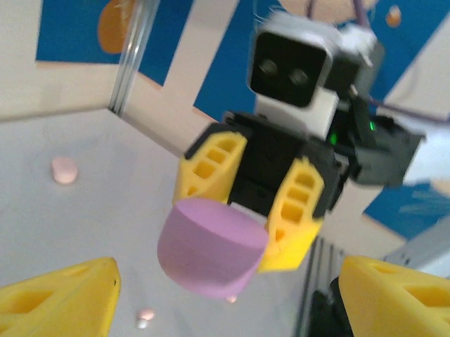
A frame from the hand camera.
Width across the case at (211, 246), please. 36 mm
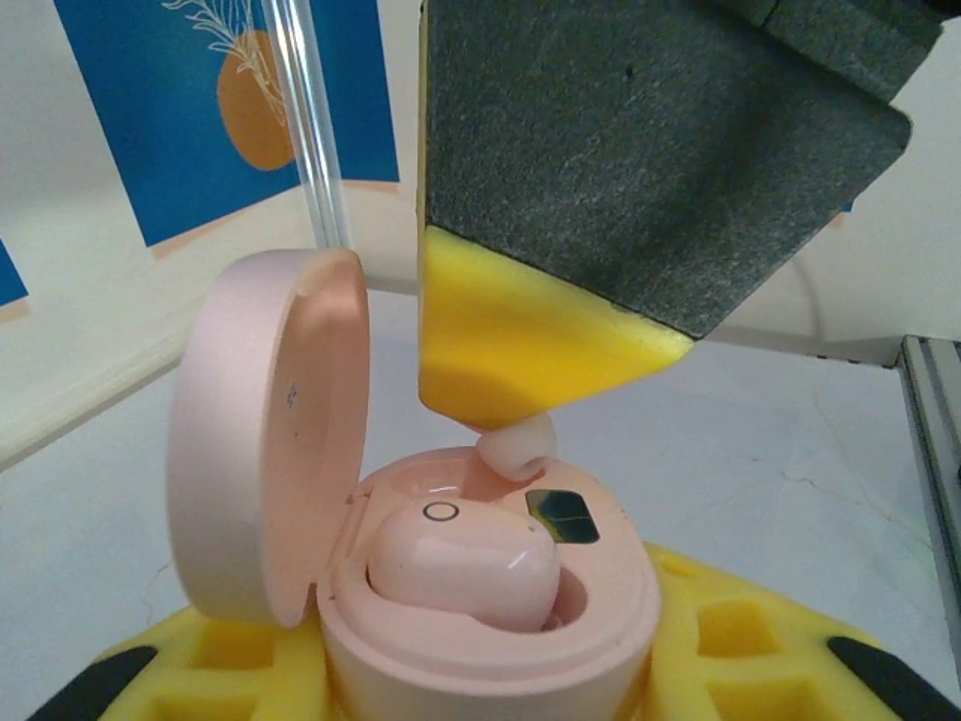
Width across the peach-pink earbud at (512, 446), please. 11 mm
